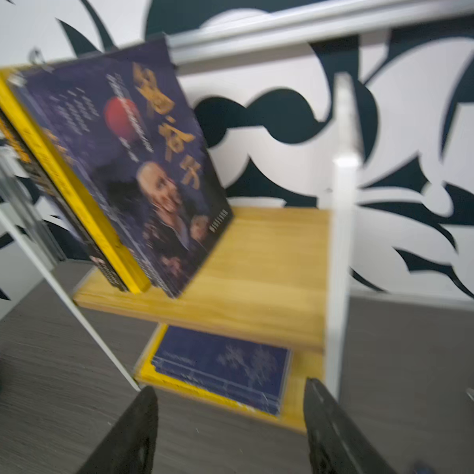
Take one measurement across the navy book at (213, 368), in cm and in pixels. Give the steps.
Physical size ≈ 18.5 cm
Edge pixels: (153, 356), (284, 383)
Apparent size = √((284 - 153)² + (383 - 356)²) = 134 px
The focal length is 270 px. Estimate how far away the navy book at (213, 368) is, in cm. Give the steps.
Distance from the camera = focal length · physical size / apparent size = 270 · 18.5 / 134 = 37.3 cm
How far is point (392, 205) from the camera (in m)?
0.43
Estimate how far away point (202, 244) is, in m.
0.32
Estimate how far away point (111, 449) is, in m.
0.06
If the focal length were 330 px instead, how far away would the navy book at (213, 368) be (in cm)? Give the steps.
Distance from the camera = focal length · physical size / apparent size = 330 · 18.5 / 134 = 45.6 cm
